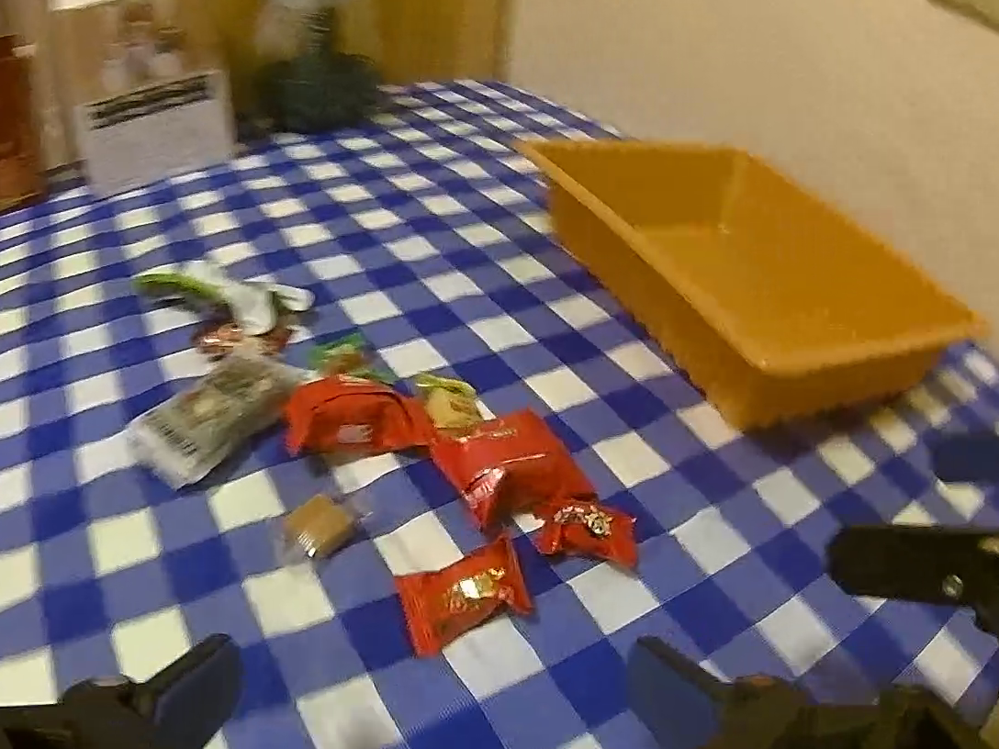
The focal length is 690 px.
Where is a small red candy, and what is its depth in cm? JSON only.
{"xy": [445, 603], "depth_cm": 23.6}
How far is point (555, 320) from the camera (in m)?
0.38
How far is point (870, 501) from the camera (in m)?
0.29
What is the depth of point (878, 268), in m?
0.37
